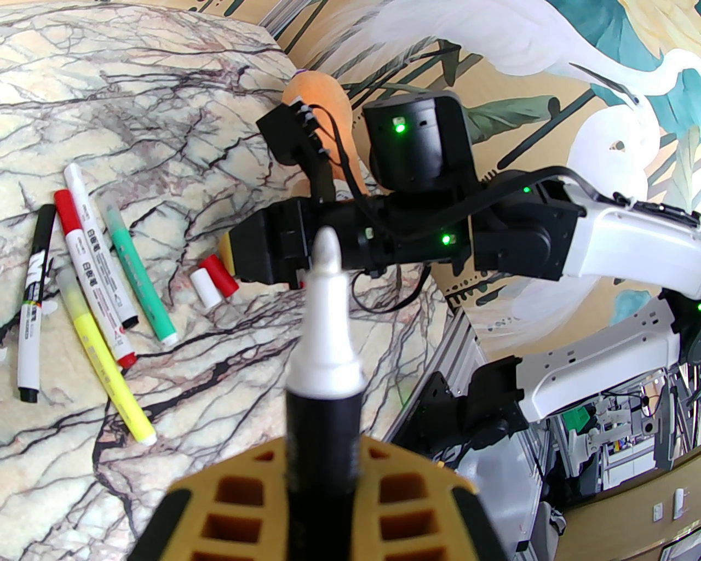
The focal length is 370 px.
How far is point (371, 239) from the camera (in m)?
0.259
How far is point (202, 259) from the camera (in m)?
0.314
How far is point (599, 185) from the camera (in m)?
0.473
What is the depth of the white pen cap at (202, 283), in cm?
30.4
